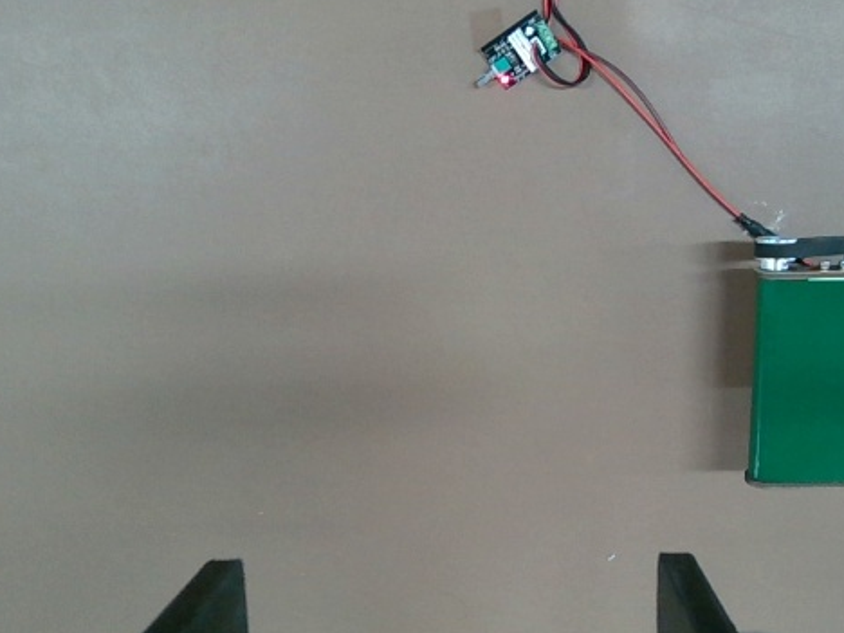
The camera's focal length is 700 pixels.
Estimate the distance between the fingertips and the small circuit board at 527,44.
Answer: 42.4 centimeters
